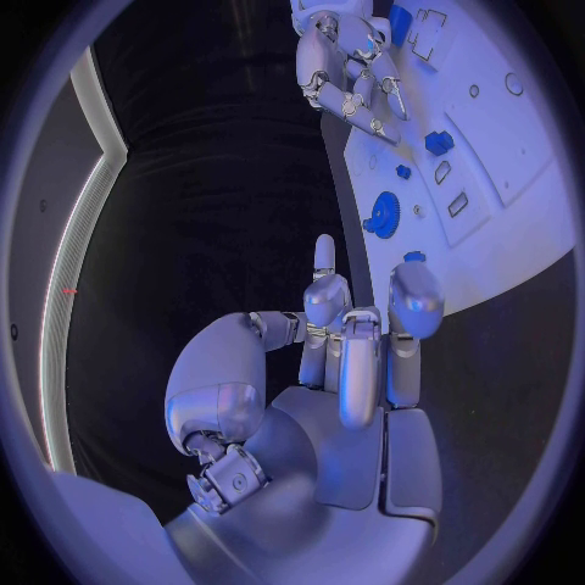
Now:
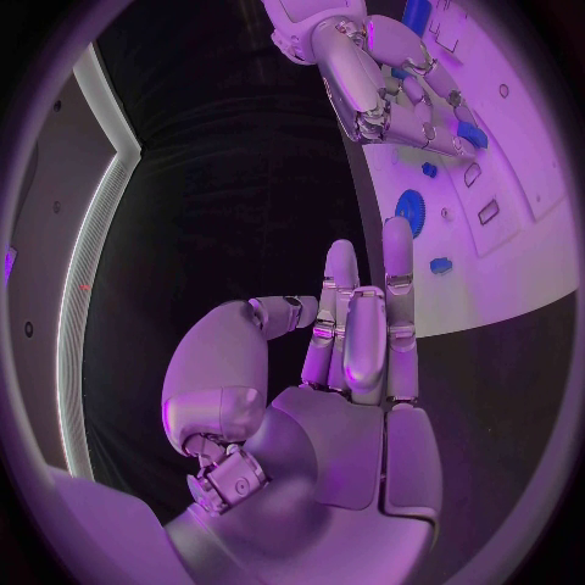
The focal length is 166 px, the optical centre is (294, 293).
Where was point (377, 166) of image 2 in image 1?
[356, 172]
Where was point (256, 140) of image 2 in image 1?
[243, 147]
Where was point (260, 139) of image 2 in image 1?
[246, 146]
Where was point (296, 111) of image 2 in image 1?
[283, 119]
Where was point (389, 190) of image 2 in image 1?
[367, 193]
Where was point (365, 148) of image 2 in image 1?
[345, 155]
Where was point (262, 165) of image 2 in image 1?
[248, 171]
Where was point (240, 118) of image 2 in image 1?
[228, 125]
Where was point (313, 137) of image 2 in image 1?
[299, 145]
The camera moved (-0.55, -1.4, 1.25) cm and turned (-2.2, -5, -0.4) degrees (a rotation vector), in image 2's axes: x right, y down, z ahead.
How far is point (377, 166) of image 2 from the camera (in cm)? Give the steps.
Match in image 1: (356, 172)
Lens distortion: too large to triangulate
Depth by eye ≈ 28.2 cm
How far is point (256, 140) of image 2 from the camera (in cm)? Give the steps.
Match in image 1: (243, 147)
Lens distortion: too large to triangulate
Depth by eye ≈ 83.5 cm
